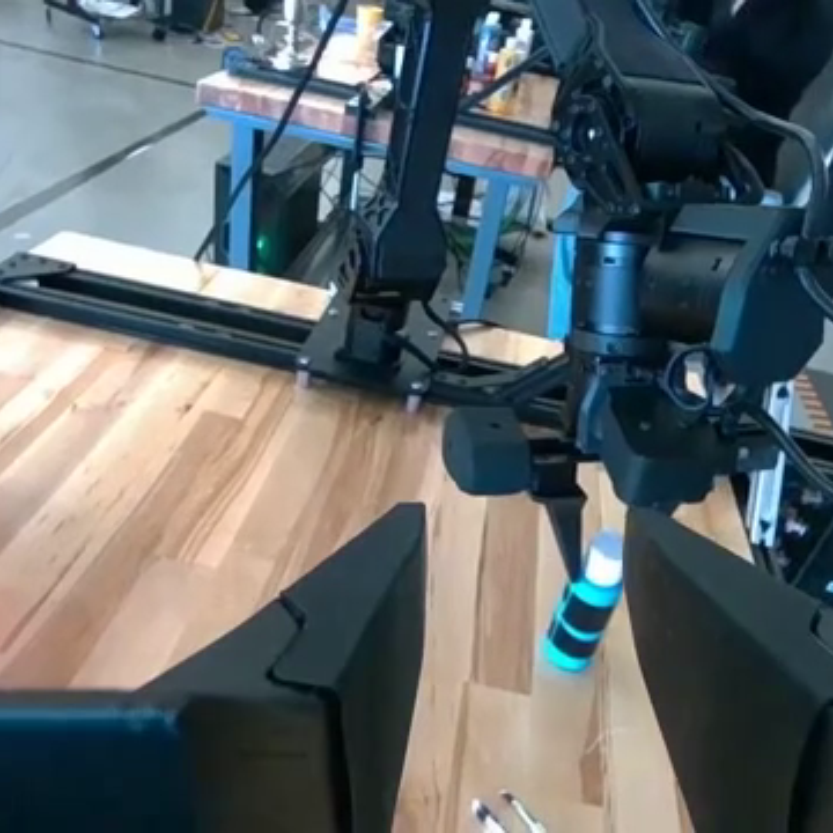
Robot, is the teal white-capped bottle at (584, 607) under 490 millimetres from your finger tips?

Yes

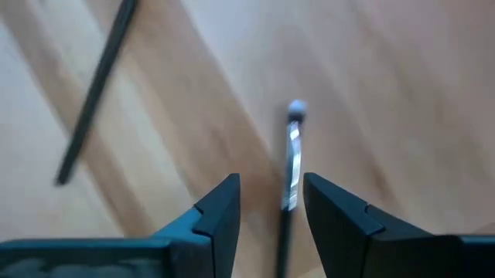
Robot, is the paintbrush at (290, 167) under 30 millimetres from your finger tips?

Yes

